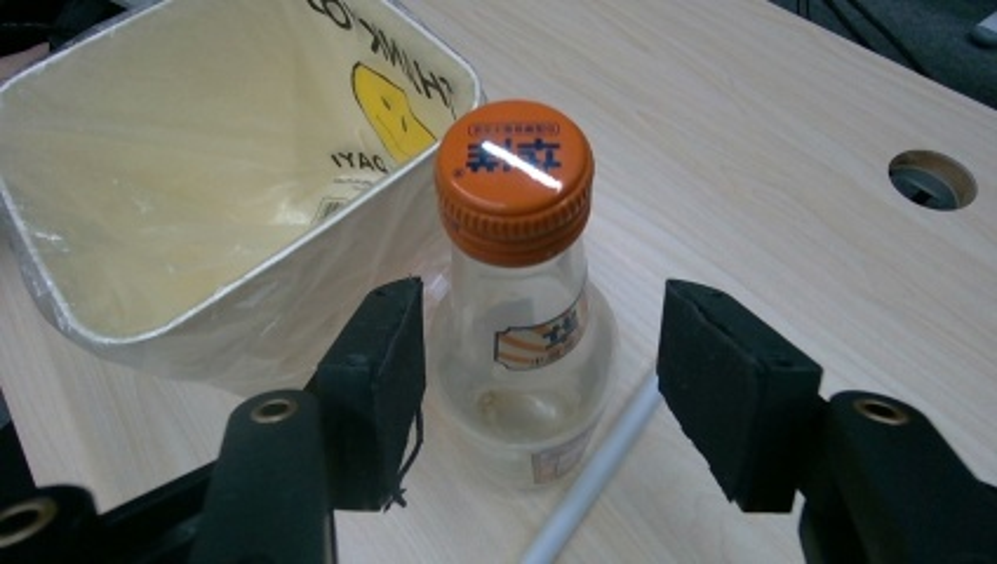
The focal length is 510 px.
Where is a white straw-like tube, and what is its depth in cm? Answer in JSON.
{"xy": [586, 487], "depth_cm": 25.2}
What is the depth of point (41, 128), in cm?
21.2
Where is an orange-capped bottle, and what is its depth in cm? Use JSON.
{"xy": [525, 327], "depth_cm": 11.6}
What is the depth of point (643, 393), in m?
0.272
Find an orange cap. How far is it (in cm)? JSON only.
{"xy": [513, 158], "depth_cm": 8.8}
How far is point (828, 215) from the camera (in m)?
0.317
